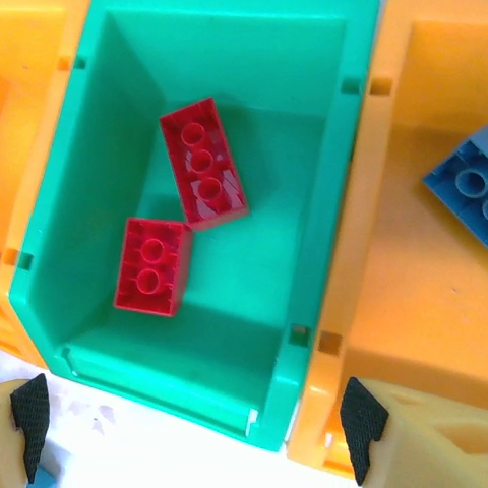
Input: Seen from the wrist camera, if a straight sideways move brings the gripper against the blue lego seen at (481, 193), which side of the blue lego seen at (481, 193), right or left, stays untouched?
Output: right
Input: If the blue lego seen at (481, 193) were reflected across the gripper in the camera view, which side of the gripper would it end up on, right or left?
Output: left
